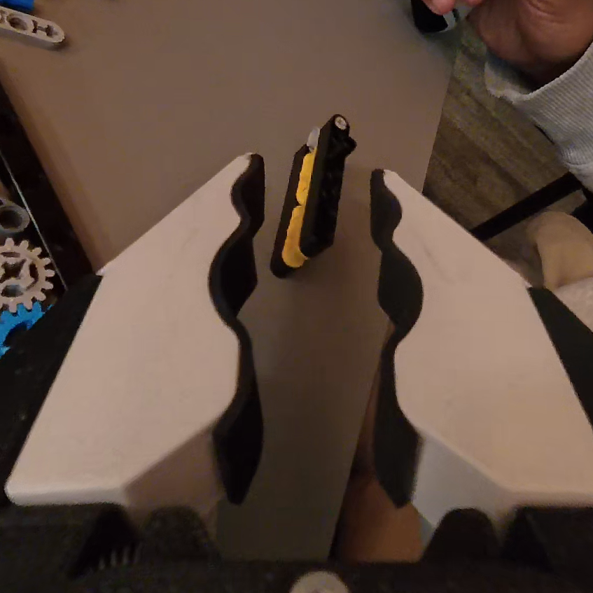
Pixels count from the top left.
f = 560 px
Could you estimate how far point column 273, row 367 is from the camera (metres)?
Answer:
0.166
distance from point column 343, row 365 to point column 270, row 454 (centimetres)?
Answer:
3.8
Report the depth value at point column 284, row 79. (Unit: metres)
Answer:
0.214
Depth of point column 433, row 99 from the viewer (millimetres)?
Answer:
272
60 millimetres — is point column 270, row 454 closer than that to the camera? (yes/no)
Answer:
no
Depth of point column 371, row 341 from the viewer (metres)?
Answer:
0.190
